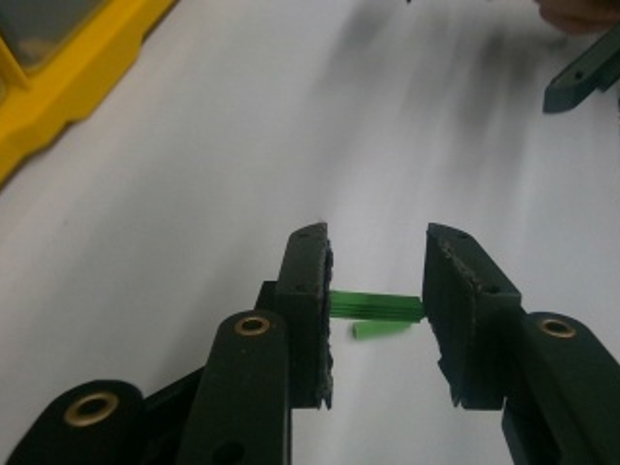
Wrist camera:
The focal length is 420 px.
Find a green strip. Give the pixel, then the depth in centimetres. (376, 307), 9.2 centimeters
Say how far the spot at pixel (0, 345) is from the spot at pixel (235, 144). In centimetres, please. 12.8 centimeters
